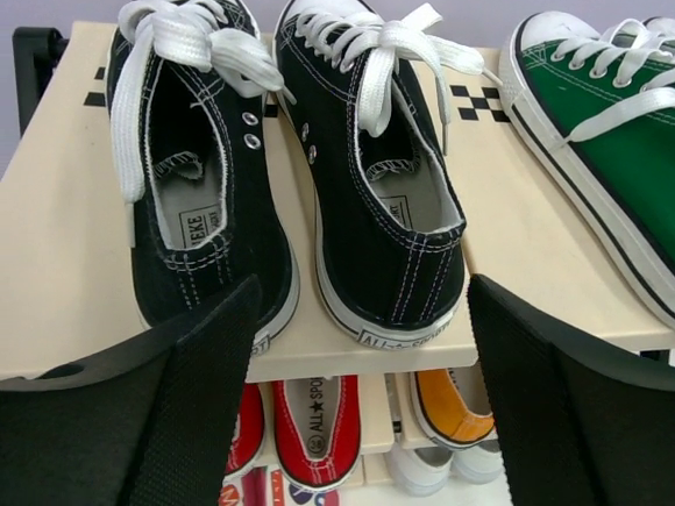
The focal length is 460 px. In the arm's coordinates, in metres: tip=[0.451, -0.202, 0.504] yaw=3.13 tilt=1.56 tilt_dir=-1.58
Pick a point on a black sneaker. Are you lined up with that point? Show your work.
Black sneaker: pixel (179, 148)
Spot straight below the gripper: (346, 355)
Gap right in the image: about -0.078 m
Gap up in the image: about 0.069 m
Image right, in the arm's axes = (cos(yaw), sin(yaw)) = (cos(3.13), sin(3.13)) = (-1.000, 0.012)
Image up, in the arm's axes = (-sin(yaw), cos(yaw)) = (-0.012, -1.000)
Move = gap right * image right + gap up * image up = -0.078 * (-1.000, 0.012) + 0.069 * (-0.012, -1.000) = (0.077, -0.070) m
Target = tip + move = (0.451, -0.202) + (0.077, -0.070) = (0.528, -0.272) m
Length of the move = sqrt(0.077^2 + (-0.070)^2) = 0.104 m
Lined up (within 0.02 m)? 0.104 >= 0.02, so no
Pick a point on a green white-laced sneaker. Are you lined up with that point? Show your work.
Green white-laced sneaker: pixel (630, 119)
Spot straight below the gripper: (346, 355)
Gap right in the image: about 0.135 m
Gap up in the image: about 0.109 m
Image right, in the arm's axes = (cos(yaw), sin(yaw)) = (cos(3.13), sin(3.13)) = (-1.000, 0.012)
Image up, in the arm's axes = (-sin(yaw), cos(yaw)) = (-0.012, -1.000)
Move = gap right * image right + gap up * image up = 0.135 * (-1.000, 0.012) + 0.109 * (-0.012, -1.000) = (-0.136, -0.107) m
Target = tip + move = (0.451, -0.202) + (-0.136, -0.107) = (0.315, -0.309) m
Length of the move = sqrt((-0.136)^2 + (-0.107)^2) = 0.173 m
Lined up (within 0.02 m)? 0.173 >= 0.02, so no
